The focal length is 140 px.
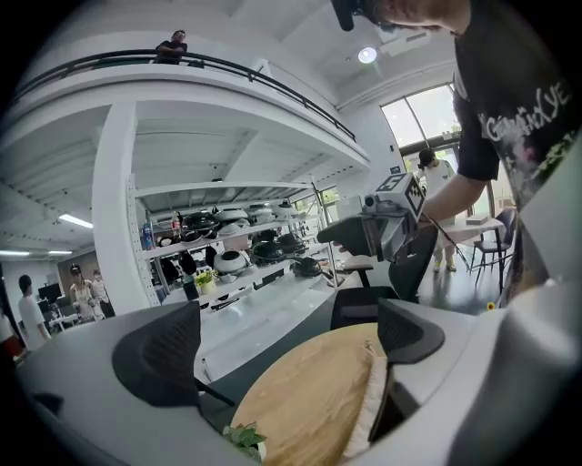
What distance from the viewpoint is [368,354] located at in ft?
0.906

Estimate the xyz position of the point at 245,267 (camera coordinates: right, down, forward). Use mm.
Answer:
(-483, 316, 1291)

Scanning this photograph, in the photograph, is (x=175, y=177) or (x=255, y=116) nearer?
(x=255, y=116)

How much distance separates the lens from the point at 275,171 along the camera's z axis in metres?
3.441

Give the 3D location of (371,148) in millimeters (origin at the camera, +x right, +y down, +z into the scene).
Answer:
(2478, -2772, 3663)

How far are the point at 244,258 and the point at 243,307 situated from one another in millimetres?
616

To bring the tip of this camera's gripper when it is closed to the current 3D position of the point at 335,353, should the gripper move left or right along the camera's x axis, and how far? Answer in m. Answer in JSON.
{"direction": "right", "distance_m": 0.109}

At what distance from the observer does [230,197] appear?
145.9 cm

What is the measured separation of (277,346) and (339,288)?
1215 mm

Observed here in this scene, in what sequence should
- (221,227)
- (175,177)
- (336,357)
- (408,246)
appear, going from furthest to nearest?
(175,177)
(221,227)
(336,357)
(408,246)

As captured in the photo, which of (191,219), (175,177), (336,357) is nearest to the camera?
(336,357)

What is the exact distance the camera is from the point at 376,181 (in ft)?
12.562

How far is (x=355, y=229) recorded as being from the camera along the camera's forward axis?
26.7 centimetres

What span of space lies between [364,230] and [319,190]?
225.47 inches

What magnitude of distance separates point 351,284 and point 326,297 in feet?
1.478

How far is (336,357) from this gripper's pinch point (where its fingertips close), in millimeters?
362

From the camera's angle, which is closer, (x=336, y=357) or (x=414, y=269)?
(x=336, y=357)

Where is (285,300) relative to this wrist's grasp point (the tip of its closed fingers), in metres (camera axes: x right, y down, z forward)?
(-0.107, 0.658, 1.293)

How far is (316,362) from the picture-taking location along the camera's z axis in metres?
0.298

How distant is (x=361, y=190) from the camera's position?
167.23 inches

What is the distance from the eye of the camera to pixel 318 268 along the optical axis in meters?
1.817

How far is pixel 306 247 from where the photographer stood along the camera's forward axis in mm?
1858

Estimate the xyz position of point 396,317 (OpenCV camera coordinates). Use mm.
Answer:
(73, 59, 76)

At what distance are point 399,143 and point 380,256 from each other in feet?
16.991

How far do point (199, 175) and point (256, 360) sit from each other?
3181 mm

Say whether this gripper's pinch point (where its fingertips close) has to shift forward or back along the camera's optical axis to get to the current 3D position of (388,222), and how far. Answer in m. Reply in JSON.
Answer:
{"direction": "forward", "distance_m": 0.071}

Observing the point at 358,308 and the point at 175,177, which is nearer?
the point at 358,308
